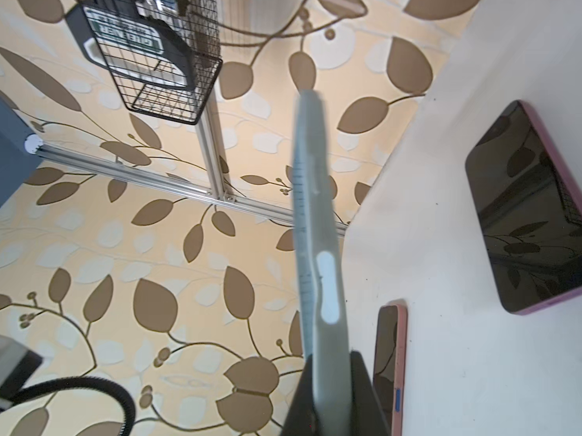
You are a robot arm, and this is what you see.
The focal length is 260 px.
How far from the camera would you say the surface at x=59, y=187 is, in inches?
Answer: Approx. 35.4 in.
Depth of the surface at x=136, y=32 from the viewer, in inches?
Answer: Approx. 12.9 in.
How far apart, point to point, are the surface at x=345, y=207 and the surface at x=143, y=21, in inches?
Answer: Approx. 24.0 in.
What distance separates the surface at x=56, y=112 from the camera, in inches?
Answer: Approx. 30.9 in.
Which of these is closer to the viewer: the surface at x=345, y=207 or the surface at x=318, y=204?
Answer: The surface at x=318, y=204.
Given the surface at x=254, y=39 and the surface at x=143, y=21, return the one closer to the camera.
Answer: The surface at x=143, y=21.
What's the spatial distance between the surface at x=136, y=32 and the surface at x=56, y=112, in inches?
Answer: Approx. 24.4 in.
